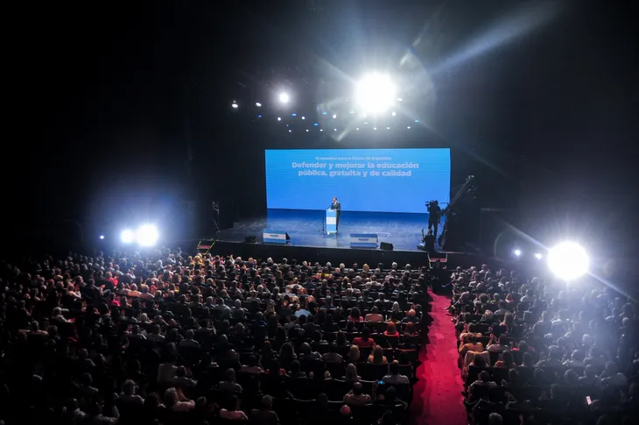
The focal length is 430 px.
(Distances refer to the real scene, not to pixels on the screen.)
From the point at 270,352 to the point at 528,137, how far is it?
47.2 feet

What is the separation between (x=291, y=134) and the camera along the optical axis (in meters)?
23.8

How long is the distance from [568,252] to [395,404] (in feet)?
37.8

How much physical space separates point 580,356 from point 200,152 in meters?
17.3

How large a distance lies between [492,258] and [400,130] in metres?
8.67

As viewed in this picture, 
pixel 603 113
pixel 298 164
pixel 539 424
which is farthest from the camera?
pixel 298 164

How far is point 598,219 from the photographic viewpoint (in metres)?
16.0

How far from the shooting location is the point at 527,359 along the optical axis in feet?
24.3

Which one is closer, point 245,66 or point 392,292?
point 392,292

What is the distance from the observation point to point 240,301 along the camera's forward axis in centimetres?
1024

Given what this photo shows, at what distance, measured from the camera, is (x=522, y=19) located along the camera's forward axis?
12.4 m

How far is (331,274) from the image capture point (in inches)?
518

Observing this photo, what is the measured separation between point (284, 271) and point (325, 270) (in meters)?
1.28

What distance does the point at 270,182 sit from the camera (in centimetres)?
2436

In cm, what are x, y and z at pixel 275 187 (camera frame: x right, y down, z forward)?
(-247, -142, 2428)

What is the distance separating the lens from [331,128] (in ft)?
73.9

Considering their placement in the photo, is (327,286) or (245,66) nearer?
(327,286)

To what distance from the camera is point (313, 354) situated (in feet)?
24.2

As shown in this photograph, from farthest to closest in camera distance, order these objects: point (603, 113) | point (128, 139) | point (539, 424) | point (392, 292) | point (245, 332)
1. point (128, 139)
2. point (603, 113)
3. point (392, 292)
4. point (245, 332)
5. point (539, 424)

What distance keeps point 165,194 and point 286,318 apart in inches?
487

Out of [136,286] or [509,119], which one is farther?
[509,119]

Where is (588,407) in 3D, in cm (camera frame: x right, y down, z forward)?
(381, 276, 615)

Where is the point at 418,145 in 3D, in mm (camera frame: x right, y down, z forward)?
(5002, -3349, 21875)
